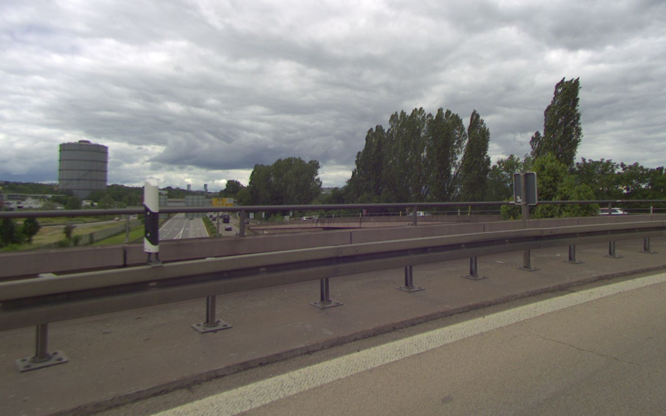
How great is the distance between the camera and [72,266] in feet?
230

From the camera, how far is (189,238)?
5.12m

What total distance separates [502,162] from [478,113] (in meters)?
8.77

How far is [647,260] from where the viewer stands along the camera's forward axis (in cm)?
833

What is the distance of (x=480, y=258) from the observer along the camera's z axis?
8.13 metres

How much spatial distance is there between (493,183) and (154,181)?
65.2 m

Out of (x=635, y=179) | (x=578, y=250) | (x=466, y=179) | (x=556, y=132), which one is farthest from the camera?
(x=466, y=179)

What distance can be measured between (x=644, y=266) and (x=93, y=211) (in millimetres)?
8255

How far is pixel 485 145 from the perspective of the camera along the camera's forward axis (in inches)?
2473

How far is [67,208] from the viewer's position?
443 centimetres

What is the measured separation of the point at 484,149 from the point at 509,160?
195 inches

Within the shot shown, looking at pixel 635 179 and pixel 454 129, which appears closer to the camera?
pixel 635 179

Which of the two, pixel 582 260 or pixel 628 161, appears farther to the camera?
pixel 628 161

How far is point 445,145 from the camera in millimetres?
71070

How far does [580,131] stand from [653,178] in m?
8.64

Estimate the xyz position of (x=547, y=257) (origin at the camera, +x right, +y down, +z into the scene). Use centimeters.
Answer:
(390, 86, 844)

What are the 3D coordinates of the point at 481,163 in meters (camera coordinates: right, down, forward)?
(20.50, -5.95, 63.39)

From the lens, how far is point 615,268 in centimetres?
745

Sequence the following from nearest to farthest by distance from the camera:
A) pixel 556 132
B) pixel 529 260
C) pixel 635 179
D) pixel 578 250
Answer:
pixel 529 260 < pixel 578 250 < pixel 635 179 < pixel 556 132

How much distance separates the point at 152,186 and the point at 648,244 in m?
10.0

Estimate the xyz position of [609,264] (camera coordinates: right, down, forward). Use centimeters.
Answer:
(467, 91, 781)

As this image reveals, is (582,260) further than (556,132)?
No

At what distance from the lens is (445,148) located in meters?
70.0
